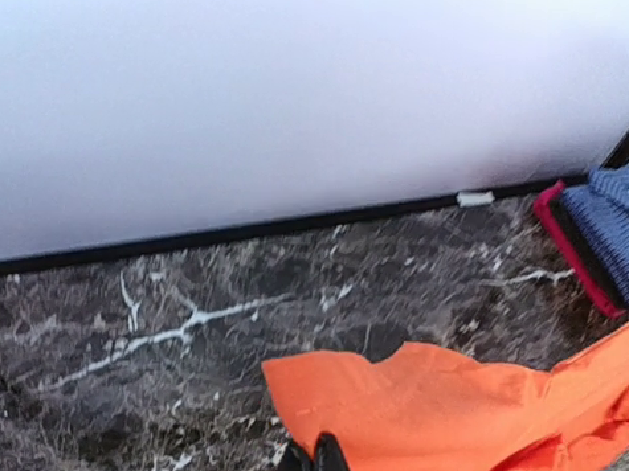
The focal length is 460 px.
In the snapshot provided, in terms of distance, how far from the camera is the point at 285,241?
530mm

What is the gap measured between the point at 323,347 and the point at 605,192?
47.4 cm

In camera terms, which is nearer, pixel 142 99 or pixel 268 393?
pixel 142 99

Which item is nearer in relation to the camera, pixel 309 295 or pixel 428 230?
pixel 309 295

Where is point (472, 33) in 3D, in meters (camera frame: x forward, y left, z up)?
(0.422, -0.166, 0.208)

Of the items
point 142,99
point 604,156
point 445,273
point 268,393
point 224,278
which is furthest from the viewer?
point 604,156

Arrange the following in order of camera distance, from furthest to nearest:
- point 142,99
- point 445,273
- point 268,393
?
point 445,273 → point 268,393 → point 142,99

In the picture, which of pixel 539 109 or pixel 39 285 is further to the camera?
pixel 539 109

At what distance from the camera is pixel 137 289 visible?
0.46m

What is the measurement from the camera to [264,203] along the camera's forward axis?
0.54 meters

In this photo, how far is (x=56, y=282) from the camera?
438 millimetres

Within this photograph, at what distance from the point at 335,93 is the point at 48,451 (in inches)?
17.46

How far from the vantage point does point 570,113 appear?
0.59 meters

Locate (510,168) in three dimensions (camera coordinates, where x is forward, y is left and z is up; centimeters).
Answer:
(66.3, -30.8, 10.2)

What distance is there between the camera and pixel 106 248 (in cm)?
49.3

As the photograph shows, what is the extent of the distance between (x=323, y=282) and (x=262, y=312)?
0.261 ft

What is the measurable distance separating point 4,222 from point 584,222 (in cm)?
72.4

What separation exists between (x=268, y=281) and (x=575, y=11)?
0.48 m

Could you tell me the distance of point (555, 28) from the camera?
446mm

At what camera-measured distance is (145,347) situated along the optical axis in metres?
0.42

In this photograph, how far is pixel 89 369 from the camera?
0.39m

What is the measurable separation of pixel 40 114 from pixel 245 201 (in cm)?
25.4

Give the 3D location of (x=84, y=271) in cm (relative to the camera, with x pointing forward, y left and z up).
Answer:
(45.3, 25.2, -4.2)
